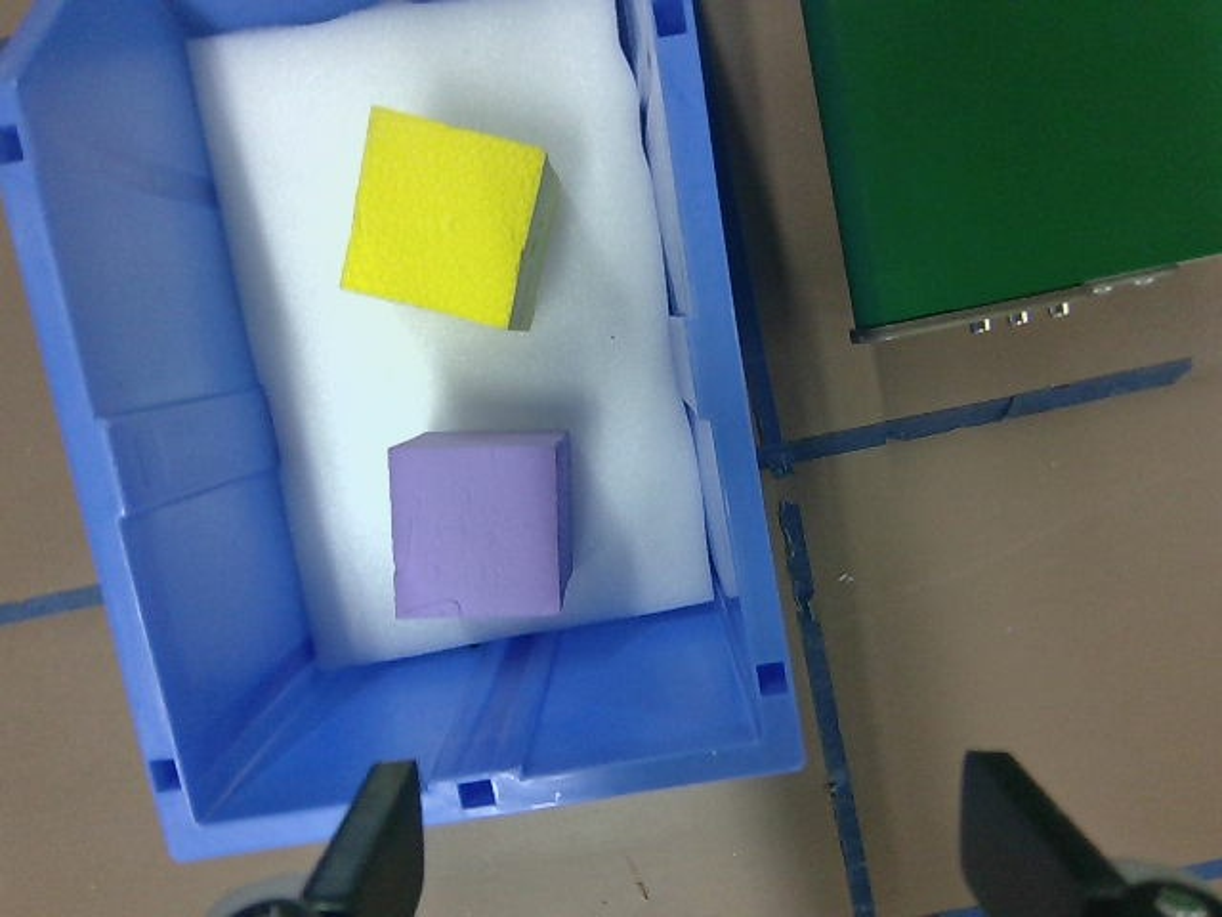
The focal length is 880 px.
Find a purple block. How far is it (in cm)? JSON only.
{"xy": [480, 522], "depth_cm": 30.4}
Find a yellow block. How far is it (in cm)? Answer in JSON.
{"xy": [443, 213], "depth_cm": 29.6}
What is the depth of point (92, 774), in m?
0.42
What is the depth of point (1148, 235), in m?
0.31
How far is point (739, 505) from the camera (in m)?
0.26
